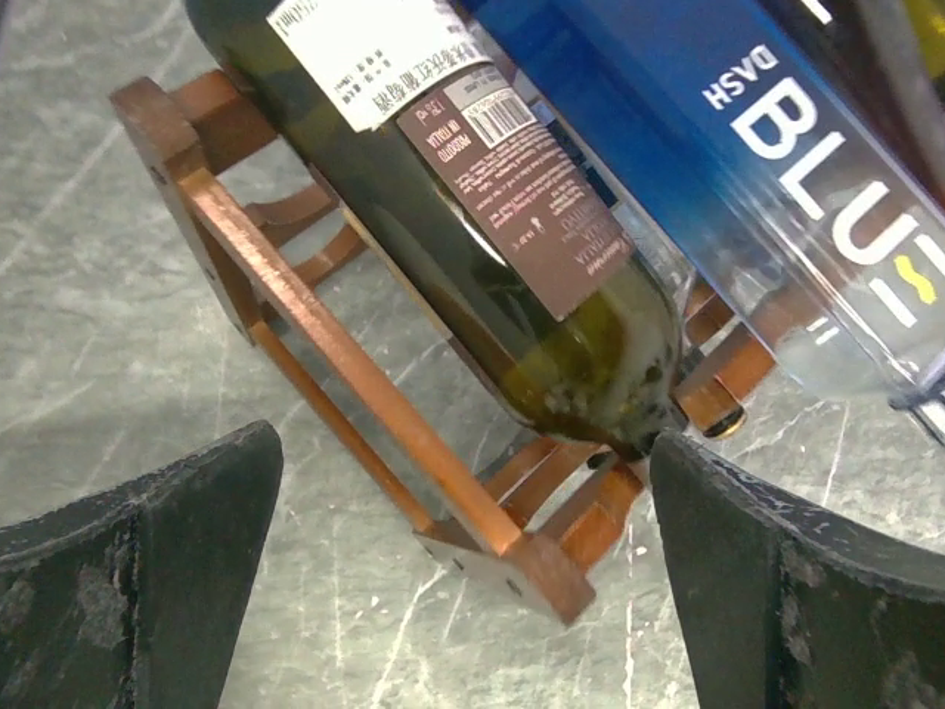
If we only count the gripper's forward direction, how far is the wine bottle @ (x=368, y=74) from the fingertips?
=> 101 mm
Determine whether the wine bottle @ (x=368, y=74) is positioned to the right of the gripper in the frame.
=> no
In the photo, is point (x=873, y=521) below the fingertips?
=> yes
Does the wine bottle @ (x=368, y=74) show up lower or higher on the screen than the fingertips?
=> higher
